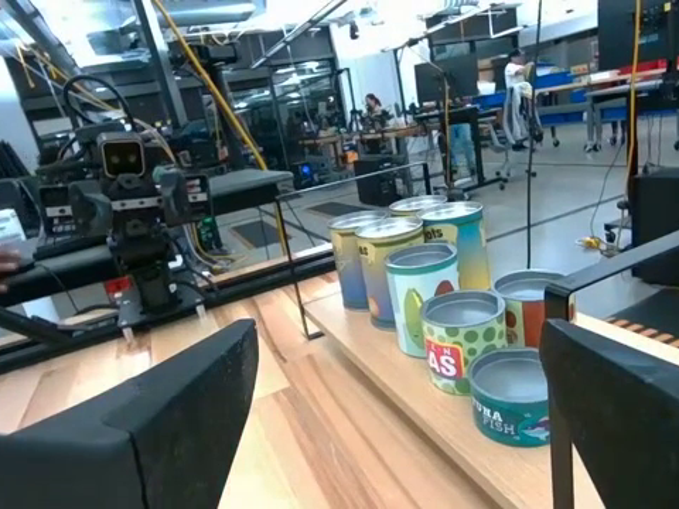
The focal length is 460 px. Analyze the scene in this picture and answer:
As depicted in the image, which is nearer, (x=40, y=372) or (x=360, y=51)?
(x=40, y=372)

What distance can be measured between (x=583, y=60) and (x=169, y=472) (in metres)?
5.095

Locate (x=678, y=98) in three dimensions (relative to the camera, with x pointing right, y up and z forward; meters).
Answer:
(1.689, 0.779, 2.175)

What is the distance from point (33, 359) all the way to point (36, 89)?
16.016ft

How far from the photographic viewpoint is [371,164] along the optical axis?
4521mm

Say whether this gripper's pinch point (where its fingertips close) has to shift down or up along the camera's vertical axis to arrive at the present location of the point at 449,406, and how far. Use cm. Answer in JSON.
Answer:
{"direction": "down", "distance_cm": 9.0}

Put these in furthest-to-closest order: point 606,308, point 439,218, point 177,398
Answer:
point 606,308 > point 439,218 > point 177,398

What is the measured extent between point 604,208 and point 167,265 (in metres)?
3.640

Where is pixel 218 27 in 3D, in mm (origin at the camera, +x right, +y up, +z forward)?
(-1147, 2168, 4421)

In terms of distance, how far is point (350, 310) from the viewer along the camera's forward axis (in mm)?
524

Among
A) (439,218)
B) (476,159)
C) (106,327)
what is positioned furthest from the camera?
(476,159)

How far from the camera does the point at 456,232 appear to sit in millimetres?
437

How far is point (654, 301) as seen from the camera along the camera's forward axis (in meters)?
2.018

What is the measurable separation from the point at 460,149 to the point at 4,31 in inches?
160.76

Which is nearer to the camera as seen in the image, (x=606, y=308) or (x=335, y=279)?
(x=335, y=279)

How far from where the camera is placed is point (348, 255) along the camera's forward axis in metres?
0.502

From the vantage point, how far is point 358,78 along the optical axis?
4.599 m

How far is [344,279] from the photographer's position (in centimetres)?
51.3

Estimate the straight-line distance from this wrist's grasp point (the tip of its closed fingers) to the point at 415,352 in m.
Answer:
0.298

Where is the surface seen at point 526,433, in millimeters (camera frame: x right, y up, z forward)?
(114, -108, 269)

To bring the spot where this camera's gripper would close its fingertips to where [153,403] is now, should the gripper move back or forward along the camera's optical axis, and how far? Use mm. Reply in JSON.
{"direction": "back", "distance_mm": 42}

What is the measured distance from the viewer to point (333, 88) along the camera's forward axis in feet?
15.088

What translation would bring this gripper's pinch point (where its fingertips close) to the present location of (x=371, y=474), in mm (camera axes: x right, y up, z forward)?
(8, -144, 227)

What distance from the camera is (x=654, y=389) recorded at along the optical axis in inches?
2.69

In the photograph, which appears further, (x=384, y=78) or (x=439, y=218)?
(x=384, y=78)

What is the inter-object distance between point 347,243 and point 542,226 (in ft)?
10.682

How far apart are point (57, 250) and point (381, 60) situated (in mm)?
4157
